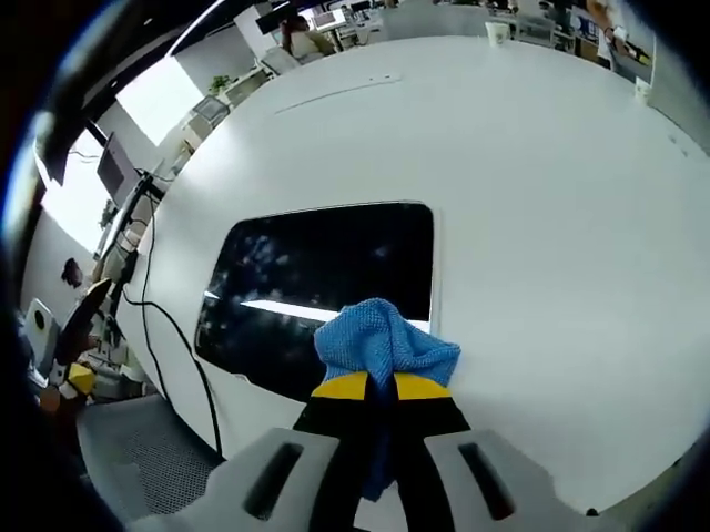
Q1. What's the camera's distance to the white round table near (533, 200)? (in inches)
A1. That's 5.9in.

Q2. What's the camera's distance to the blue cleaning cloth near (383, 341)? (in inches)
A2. That's 4.4in.

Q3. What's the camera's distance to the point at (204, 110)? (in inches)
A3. That's 76.7in.

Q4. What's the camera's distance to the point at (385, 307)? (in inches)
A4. That's 4.9in.

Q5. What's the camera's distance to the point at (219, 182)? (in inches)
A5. That's 13.3in.

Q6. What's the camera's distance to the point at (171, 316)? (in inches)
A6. That's 9.0in.

